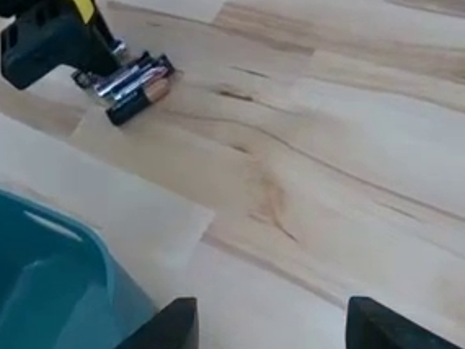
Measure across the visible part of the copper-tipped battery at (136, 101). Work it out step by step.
Actual span ≈ 5.1 cm
Edge pixels: (109, 119), (168, 81)
Apparent span = √((168 - 109)² + (119 - 81)²) = 70 px
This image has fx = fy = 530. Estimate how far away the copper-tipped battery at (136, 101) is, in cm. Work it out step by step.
Depth = focal length × actual span / apparent span = 530 × 5.1 / 70 = 38.6 cm
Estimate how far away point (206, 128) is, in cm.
36.8
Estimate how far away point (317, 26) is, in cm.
36.9
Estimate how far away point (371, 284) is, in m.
0.281
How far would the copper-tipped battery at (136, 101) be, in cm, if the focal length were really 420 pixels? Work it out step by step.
Depth = focal length × actual span / apparent span = 420 × 5.1 / 70 = 30.6 cm
